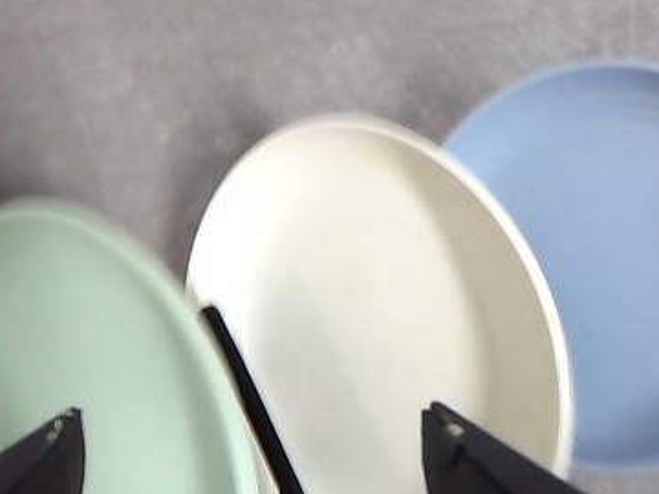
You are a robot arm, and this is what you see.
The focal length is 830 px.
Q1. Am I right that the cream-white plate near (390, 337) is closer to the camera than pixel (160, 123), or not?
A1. yes

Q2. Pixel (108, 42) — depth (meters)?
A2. The estimated depth of pixel (108, 42) from the camera is 0.516 meters.

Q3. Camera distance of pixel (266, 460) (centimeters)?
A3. Pixel (266, 460) appears at a camera distance of 36.2 centimeters.

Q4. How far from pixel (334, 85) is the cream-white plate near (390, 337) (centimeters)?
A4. The real-world distance between the cream-white plate near (390, 337) and pixel (334, 85) is approximately 24.9 centimeters.

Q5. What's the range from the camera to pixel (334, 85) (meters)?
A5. From where the picture was taken, pixel (334, 85) is about 0.560 meters away.

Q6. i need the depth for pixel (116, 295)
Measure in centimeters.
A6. The z-distance from the camera to pixel (116, 295) is 28.6 centimeters.

